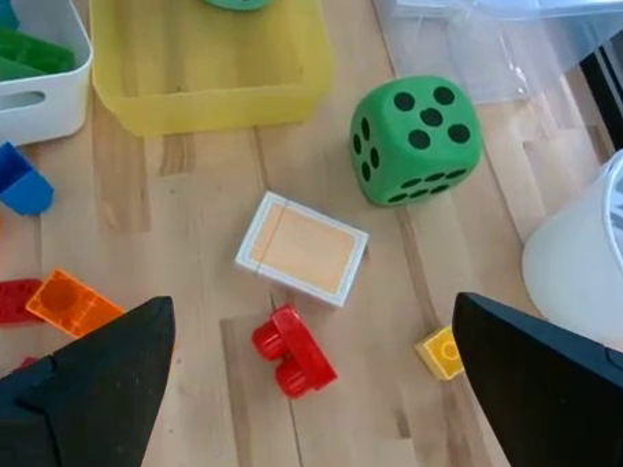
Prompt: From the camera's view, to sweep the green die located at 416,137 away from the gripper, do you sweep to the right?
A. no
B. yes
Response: B

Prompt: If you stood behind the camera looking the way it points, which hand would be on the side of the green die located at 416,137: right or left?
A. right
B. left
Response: A

